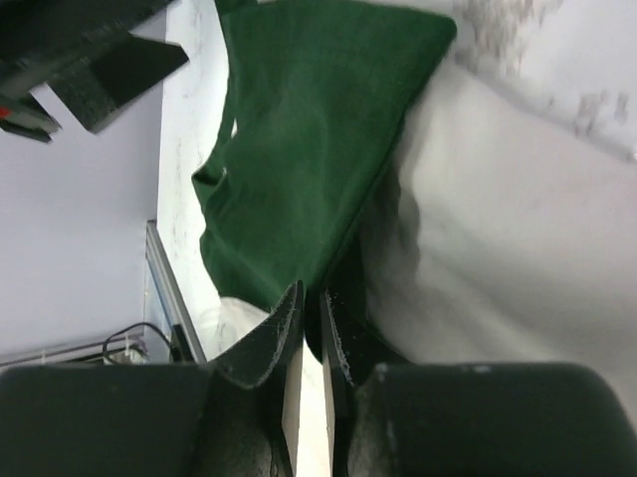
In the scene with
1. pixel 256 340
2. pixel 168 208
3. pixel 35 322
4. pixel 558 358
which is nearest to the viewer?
pixel 256 340

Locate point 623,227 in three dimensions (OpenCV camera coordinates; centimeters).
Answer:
(8.0, -0.3, 10.0)

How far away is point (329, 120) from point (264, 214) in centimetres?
9.1

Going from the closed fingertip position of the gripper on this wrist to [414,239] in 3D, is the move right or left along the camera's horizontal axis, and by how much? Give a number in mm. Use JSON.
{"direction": "right", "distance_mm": 42}

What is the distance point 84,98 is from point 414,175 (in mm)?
207

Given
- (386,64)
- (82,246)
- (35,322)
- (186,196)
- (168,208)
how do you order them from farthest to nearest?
(35,322)
(82,246)
(168,208)
(186,196)
(386,64)

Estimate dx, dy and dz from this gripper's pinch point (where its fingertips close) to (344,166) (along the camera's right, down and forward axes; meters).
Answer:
(0.014, -0.051, 0.014)

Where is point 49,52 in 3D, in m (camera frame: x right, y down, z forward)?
(-0.103, -0.072, 0.148)

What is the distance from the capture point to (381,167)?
150 mm

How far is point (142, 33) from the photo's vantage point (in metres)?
0.481

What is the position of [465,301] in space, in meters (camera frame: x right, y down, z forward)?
(0.055, 0.023, 0.143)

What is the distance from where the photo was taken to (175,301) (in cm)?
54.0

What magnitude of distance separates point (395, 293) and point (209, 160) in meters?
0.232

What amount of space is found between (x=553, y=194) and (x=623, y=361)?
49 mm

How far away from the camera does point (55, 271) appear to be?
63.8 centimetres

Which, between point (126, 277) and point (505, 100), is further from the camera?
point (126, 277)

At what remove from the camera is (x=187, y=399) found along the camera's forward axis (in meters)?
0.039

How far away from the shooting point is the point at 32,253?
599mm

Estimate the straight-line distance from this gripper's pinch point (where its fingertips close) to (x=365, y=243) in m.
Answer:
0.045

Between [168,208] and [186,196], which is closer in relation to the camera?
[186,196]

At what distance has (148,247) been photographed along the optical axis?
66.2 cm

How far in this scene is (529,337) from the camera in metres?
0.124

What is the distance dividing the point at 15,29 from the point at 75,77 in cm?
9.3

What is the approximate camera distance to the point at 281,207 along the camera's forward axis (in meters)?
0.225

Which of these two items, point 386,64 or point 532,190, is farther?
point 386,64

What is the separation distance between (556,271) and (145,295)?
2.475 ft

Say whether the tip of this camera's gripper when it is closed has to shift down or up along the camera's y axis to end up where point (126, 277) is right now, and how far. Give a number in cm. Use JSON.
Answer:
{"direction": "down", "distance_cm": 5.0}
